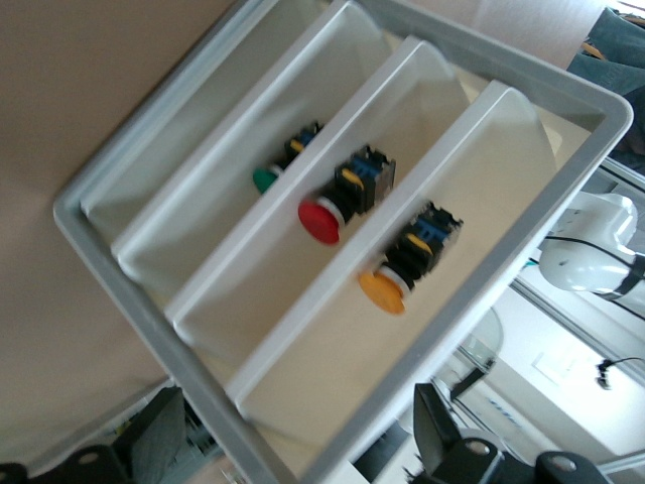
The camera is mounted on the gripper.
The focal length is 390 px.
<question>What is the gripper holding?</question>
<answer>Nothing visible</answer>
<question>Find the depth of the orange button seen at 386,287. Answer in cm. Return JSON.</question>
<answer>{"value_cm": 25.3}</answer>
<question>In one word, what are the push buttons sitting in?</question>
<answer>Tray</answer>
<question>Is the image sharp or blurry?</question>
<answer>Mostly sharp, slightly soft</answer>
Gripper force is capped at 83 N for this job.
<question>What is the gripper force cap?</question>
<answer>83 N</answer>
